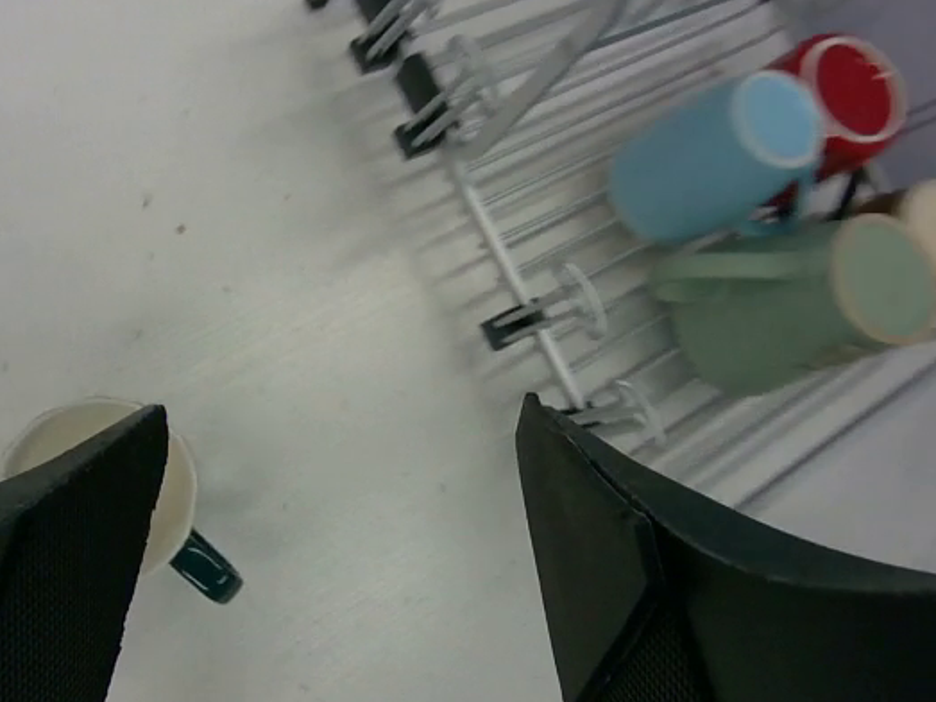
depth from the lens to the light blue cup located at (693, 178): 39.7 cm
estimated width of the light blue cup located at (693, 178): 8.1 cm
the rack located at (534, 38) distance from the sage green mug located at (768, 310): 26.5 cm
